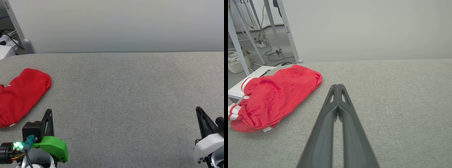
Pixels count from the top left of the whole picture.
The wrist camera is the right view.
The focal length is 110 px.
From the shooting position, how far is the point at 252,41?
1.08m

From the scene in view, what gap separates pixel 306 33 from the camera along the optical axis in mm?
622

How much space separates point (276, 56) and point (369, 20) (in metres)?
1.27

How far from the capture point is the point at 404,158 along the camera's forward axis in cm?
19.3

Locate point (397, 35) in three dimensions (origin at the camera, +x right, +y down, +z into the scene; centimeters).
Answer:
(29.4, -24.8, 58.7)

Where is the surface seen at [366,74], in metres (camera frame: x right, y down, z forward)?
(0.083, -0.032, 0.367)

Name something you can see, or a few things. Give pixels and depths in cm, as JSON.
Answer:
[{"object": "garment", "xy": [277, 95], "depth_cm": 24.3}, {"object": "basket", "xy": [234, 62], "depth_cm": 104.7}]

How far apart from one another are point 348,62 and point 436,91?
290mm

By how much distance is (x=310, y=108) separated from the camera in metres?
0.28

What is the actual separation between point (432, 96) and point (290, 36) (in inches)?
27.29

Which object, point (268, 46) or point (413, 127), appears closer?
point (413, 127)

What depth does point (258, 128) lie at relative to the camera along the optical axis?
195mm

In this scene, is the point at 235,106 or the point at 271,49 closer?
the point at 235,106

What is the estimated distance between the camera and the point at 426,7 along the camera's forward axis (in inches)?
19.55

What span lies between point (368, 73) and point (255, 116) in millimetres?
315

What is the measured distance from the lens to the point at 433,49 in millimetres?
617

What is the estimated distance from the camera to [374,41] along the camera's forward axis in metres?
0.62

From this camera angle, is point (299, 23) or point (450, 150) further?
point (299, 23)
